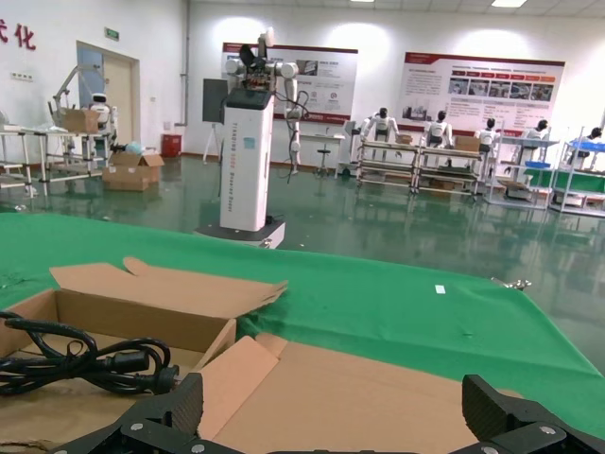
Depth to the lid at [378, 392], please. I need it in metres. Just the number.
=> 0.40
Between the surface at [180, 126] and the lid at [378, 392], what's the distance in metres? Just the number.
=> 7.44
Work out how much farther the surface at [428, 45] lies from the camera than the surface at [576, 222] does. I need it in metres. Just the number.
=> 1.20
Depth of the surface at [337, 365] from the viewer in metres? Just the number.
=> 0.45
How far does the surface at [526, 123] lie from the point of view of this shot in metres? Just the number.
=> 6.10
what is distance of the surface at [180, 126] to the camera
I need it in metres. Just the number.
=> 7.09
